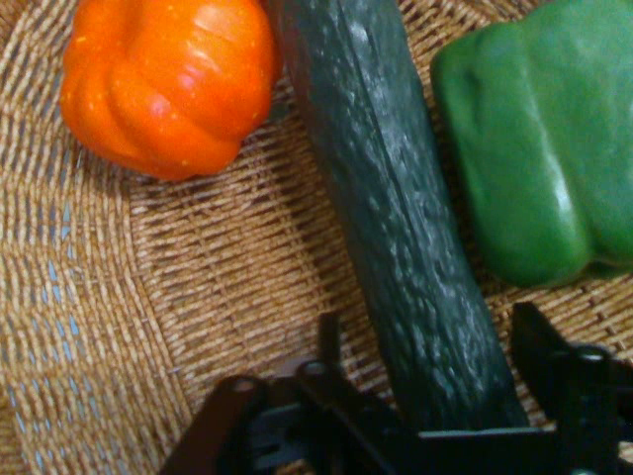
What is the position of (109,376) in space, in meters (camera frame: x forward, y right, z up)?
(0.214, -0.074, -0.050)

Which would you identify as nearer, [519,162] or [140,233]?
[519,162]

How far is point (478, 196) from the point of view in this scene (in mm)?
175

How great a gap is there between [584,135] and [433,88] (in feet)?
0.15

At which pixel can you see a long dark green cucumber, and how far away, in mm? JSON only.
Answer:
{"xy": [396, 198], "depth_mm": 172}

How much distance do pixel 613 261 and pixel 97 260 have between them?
0.18 m

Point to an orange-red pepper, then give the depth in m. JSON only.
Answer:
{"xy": [163, 79], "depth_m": 0.185}

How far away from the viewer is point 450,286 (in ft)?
0.56

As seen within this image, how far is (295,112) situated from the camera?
0.24 metres

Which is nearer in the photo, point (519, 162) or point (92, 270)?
point (519, 162)

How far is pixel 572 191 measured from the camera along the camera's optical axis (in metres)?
0.16

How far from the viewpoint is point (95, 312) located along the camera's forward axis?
0.730 feet

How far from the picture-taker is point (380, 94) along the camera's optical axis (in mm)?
172

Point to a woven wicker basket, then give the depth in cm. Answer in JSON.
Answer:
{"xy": [89, 327], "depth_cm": 22.0}

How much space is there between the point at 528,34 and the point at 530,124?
1.03 inches

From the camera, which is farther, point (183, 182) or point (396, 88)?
point (183, 182)

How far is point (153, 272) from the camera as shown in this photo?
231 mm

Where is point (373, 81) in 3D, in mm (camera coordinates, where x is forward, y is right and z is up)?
(172, 16, 45)

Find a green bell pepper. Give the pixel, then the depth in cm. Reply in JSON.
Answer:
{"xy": [539, 147], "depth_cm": 16.5}

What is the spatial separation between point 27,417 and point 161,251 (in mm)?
72

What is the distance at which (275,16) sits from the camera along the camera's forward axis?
7.33 inches
